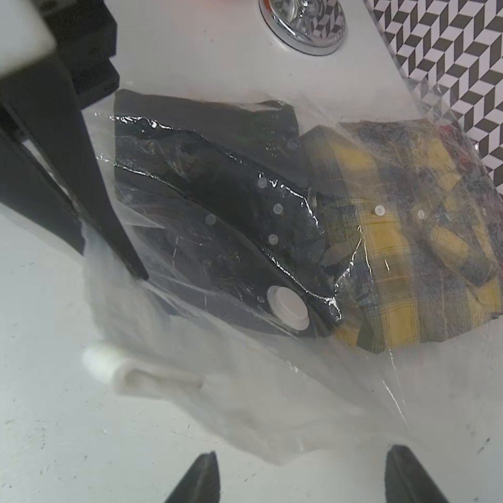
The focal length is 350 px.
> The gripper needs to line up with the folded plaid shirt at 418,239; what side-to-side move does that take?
right by 7.1 inches
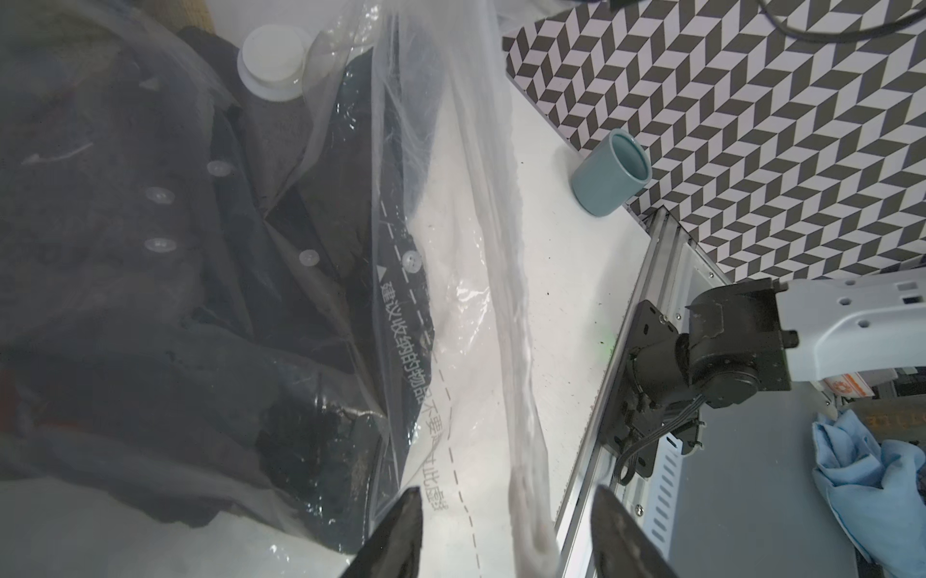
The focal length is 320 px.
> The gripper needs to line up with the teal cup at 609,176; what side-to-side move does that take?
right by 6.2 inches
